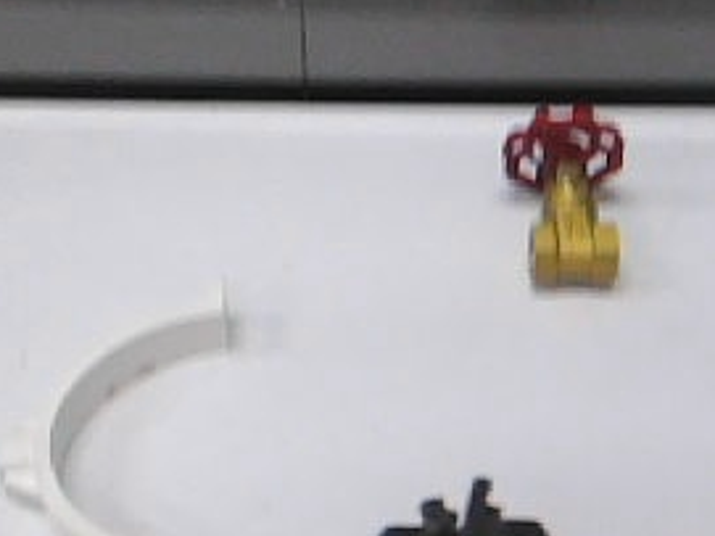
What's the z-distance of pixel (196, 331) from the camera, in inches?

19.3 in

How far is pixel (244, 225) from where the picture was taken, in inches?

21.6 in

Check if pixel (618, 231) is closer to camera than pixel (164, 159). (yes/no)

Yes

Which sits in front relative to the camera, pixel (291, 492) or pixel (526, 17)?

Pixel (291, 492)

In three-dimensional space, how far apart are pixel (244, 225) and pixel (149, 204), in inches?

1.7 in

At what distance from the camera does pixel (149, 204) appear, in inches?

22.1 in

